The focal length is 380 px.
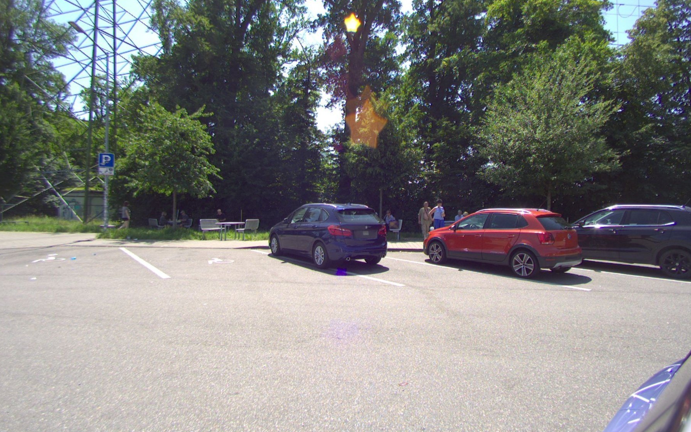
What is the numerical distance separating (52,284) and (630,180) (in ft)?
80.7

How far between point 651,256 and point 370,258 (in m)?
6.50

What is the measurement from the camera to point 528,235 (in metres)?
8.37

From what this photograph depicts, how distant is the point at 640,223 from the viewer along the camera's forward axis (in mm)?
9201

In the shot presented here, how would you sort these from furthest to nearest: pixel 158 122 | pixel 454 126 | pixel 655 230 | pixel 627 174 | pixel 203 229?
pixel 454 126, pixel 627 174, pixel 158 122, pixel 203 229, pixel 655 230

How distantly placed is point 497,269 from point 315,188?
2178 centimetres

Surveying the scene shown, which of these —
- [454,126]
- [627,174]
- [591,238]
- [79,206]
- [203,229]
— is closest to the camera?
[591,238]

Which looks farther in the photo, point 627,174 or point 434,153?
point 434,153

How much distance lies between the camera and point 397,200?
26906 mm

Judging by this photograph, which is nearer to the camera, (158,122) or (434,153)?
(158,122)

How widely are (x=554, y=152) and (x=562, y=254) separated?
31.3ft

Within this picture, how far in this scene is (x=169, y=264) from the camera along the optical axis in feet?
31.2

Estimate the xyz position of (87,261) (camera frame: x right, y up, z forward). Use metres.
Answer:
(-6.78, -1.15, 9.93)

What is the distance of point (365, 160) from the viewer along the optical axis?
18.1 m

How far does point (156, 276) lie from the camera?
7.93m

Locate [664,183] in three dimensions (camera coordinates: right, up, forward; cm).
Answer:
(1693, 169, 2066)

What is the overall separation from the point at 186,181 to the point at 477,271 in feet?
46.4

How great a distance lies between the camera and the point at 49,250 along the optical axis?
12478 mm

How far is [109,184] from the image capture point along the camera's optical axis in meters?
29.1

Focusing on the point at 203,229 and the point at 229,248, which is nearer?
the point at 229,248

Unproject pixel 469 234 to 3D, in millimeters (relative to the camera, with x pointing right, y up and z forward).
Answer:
(3076, -436, 9558)

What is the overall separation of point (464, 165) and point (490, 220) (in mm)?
16697

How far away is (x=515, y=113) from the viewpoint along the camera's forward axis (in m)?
20.5
